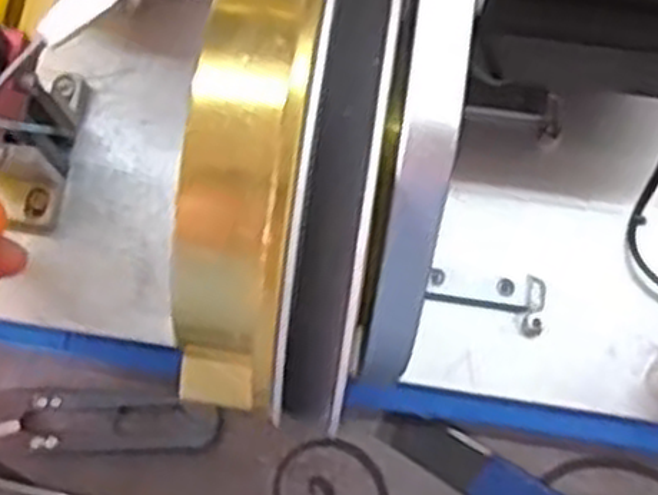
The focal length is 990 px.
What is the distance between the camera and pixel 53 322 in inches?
14.47

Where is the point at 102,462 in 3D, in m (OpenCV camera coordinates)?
(-0.085, 0.080, 0.378)

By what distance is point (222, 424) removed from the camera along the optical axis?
1.239 feet

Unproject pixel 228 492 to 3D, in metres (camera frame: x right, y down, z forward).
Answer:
(-0.038, 0.090, 0.376)

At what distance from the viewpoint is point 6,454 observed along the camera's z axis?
381mm

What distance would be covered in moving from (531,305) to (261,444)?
113mm

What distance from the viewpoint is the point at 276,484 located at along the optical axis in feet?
1.23

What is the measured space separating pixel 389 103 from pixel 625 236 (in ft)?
0.70

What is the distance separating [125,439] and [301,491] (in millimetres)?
68

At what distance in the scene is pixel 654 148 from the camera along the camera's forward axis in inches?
15.07

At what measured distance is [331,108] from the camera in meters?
0.19

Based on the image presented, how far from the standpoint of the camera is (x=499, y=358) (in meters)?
0.36

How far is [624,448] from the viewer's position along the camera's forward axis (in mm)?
368

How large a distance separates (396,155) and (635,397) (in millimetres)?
212

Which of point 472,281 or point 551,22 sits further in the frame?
point 472,281

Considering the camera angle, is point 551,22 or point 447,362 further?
point 447,362

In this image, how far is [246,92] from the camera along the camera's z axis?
0.657 ft

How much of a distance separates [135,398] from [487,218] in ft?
0.49

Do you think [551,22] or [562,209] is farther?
[562,209]

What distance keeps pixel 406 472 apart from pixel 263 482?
0.05 metres

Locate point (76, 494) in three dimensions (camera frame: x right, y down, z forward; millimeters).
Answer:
(-94, 92, 376)
